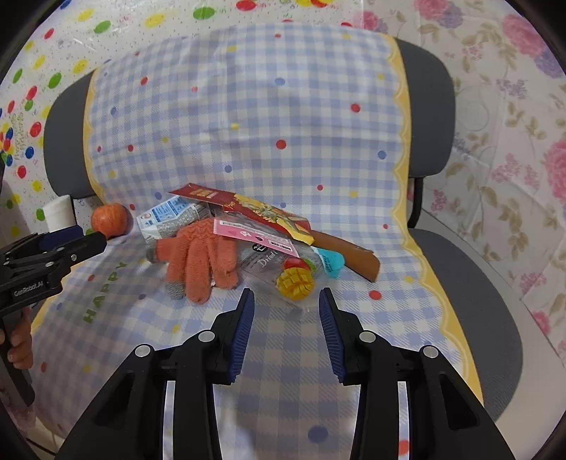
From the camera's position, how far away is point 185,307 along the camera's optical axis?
198 millimetres

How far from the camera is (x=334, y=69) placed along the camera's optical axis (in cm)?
24.7

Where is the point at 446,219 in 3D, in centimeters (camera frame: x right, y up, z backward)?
(39.2, 5.3, -42.3)

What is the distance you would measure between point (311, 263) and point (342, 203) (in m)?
0.149

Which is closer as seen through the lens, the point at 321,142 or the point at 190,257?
the point at 190,257

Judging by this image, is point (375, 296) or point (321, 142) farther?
point (321, 142)

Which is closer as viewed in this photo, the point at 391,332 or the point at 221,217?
the point at 391,332

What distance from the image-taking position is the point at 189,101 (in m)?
0.252

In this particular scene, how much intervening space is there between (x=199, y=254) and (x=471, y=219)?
0.526 meters

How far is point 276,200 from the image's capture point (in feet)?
1.145

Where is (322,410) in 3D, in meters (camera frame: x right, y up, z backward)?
(0.029, -0.129, -0.128)

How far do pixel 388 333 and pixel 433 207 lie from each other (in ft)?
1.391

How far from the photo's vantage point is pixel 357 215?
340 millimetres

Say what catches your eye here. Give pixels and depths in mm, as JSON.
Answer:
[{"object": "glove", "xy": [202, 254], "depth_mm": 217}, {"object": "checked cloth", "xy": [248, 124], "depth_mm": 282}, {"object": "dried mango packet", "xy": [279, 261], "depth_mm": 231}, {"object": "chair", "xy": [471, 275], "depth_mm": 226}, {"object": "red wrapper", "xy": [240, 205], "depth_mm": 291}]

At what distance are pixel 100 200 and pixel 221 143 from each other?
30.2 centimetres

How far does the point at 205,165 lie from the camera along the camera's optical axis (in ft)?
0.997

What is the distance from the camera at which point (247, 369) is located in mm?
152

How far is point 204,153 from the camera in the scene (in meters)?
0.295
